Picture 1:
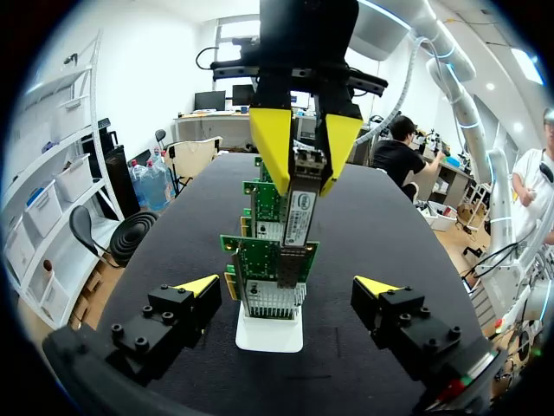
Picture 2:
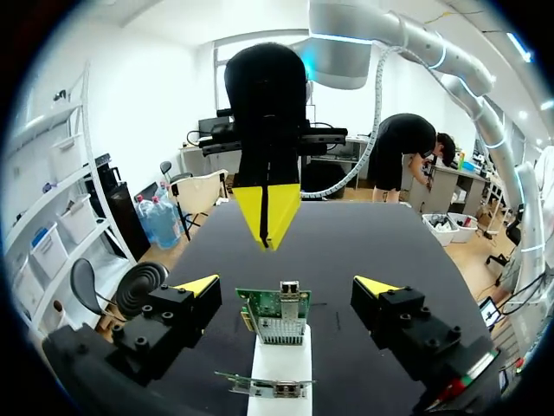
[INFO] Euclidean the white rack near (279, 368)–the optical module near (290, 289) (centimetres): 15.0
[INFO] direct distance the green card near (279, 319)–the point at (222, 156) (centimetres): 311.1
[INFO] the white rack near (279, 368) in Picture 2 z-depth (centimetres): 17.8
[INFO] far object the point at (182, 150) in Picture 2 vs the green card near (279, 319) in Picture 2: point at (182, 150) in Picture 2
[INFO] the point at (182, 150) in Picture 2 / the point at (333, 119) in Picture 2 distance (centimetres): 235.1
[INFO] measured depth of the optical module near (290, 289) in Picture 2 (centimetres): 14.4
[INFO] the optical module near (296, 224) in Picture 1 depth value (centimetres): 9.8
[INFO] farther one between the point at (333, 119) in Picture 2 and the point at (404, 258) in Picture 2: point at (333, 119) in Picture 2
